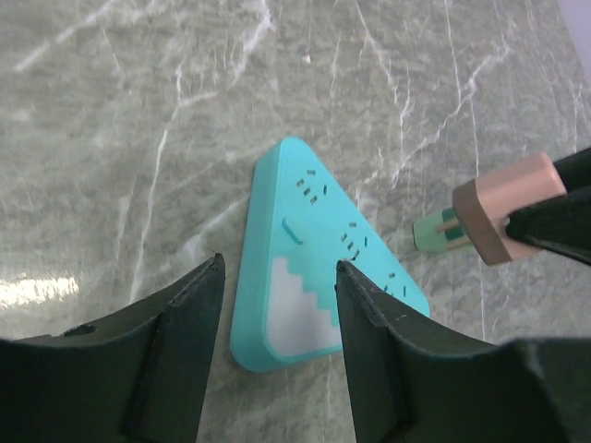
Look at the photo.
Where along the depth axis is the plug near <507, 208>, counting from the camera? A rough figure will do. Answer: 0.16 m.
Estimate the camera's range to the point at <118, 384>. A rough figure will do. Answer: 0.06 m.
Work out how far the point at <239, 204> is from the camera's viewpoint. A rough figure will do. Answer: 0.23 m.
Depth check: is the point at <307, 299> in front of the point at <363, 137> from the camera's point of view? Answer yes or no. Answer: Yes.
How far do you reckon the point at <118, 384> is from the plug near <507, 208>? A rough figure will do. Answer: 0.17 m.
Is the point at <475, 218> less than 0.4 m away from where the picture was taken? Answer yes or no. Answer: Yes.
Compared with the point at <147, 91>, is the point at <521, 37> farther from the camera? Answer yes or no. Answer: Yes.
